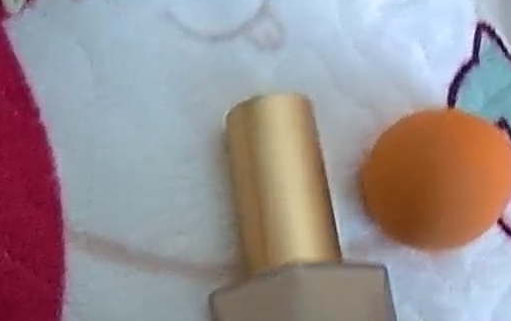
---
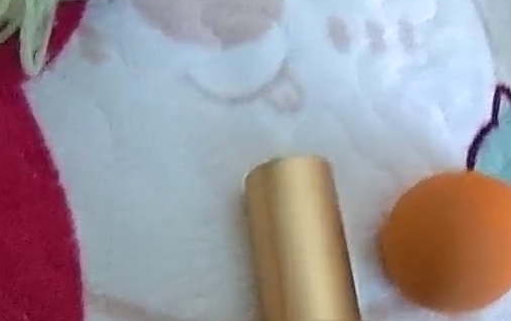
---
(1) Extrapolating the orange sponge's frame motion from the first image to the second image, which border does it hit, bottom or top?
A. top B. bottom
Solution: B
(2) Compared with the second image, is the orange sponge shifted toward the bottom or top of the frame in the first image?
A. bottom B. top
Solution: B
